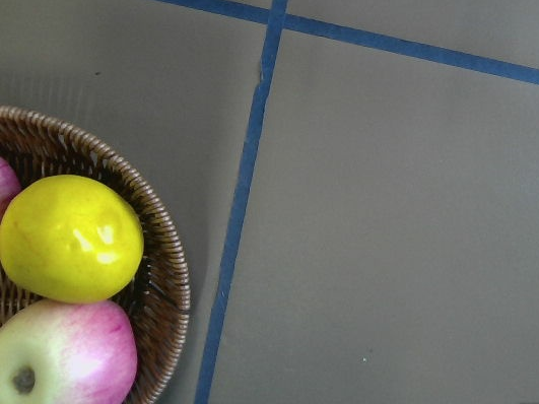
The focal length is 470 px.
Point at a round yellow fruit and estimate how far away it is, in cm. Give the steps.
Pixel: (71, 236)
Endpoints: (71, 175), (71, 301)
Size in the image = 301 - 175 = 126 px
Actual size ≈ 7.1 cm
Depth = focal length × actual size / size in the image = 470 × 7.1 / 126 = 26.5 cm
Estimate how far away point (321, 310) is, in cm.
34.0
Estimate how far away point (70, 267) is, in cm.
24.9
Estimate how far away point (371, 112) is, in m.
0.32
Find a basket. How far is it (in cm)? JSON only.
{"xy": [42, 145], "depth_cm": 29.2}
